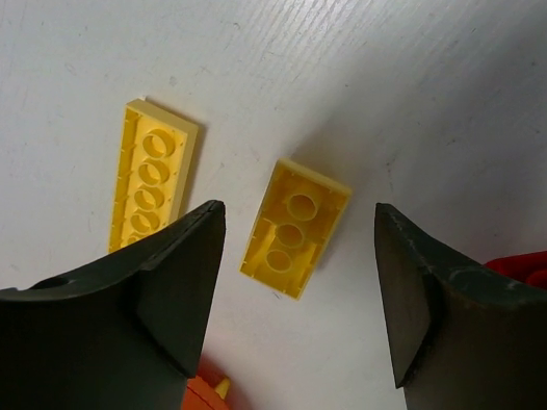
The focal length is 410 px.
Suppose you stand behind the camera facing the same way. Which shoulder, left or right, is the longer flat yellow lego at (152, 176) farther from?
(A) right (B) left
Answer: (A) right
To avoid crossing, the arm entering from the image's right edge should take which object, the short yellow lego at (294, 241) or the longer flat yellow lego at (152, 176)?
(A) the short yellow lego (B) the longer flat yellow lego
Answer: (A) the short yellow lego
